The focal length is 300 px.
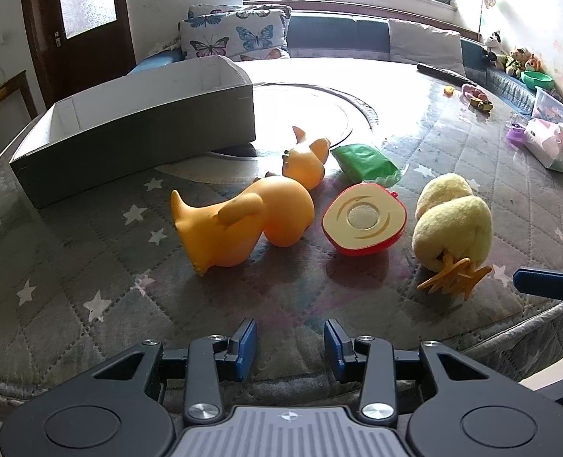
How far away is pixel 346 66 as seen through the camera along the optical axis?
0.599m

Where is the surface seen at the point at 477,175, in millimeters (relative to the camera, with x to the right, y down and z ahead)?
(226, -66, 290)

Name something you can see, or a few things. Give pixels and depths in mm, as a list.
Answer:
- green packet (365, 163): 250 mm
- quilted desk (68, 260): 212 mm

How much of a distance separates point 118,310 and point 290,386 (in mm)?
126

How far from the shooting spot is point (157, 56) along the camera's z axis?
4.355 feet

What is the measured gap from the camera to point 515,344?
159 millimetres

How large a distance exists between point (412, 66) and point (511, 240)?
639mm

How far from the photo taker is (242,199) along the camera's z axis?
179 mm

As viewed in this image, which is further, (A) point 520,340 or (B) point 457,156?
(B) point 457,156

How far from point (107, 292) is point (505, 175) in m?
0.439

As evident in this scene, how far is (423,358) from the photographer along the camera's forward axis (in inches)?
3.14

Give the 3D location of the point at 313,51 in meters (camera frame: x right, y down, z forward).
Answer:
(0.200, -1.167, 1.708)

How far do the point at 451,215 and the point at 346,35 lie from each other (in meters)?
1.996

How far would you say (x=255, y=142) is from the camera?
335 millimetres

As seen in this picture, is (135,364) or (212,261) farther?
(212,261)

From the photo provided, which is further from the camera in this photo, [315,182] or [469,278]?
[315,182]

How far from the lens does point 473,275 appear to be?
157mm

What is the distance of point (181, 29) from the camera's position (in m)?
1.386
